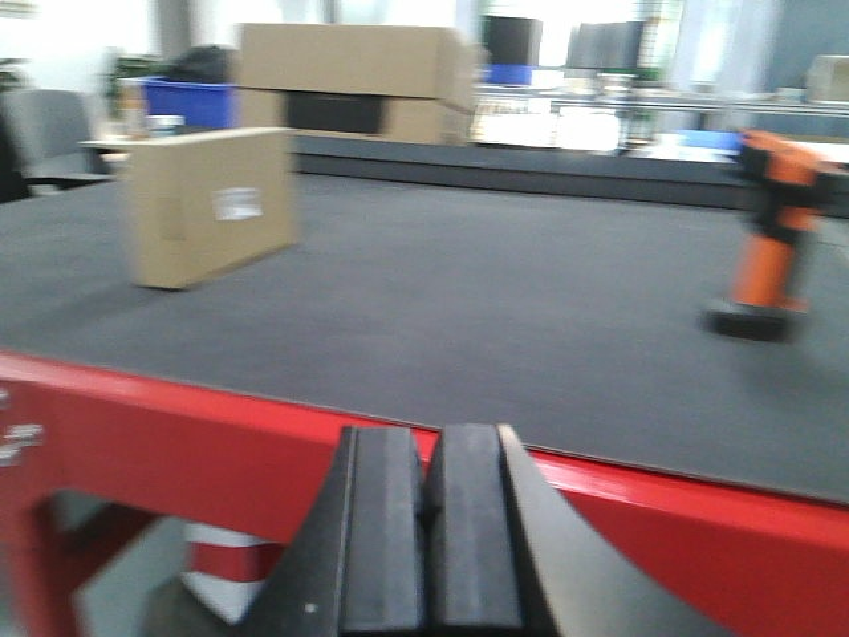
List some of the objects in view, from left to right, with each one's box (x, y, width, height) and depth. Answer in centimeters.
brown cardboard box: [127, 129, 169, 159]; 65.0 cm
brown cardboard box: [236, 24, 243, 87]; 171.6 cm

